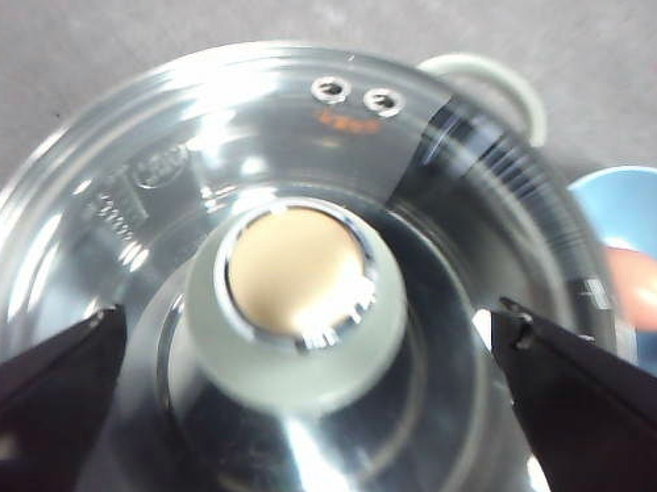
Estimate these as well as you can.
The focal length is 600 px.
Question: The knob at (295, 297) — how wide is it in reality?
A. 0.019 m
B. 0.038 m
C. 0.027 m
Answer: B. 0.038 m

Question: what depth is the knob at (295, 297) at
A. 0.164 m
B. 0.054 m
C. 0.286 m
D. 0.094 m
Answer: A. 0.164 m

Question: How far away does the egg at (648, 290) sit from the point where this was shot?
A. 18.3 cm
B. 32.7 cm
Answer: B. 32.7 cm

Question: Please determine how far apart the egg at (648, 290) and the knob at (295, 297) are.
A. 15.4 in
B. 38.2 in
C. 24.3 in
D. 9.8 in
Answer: D. 9.8 in

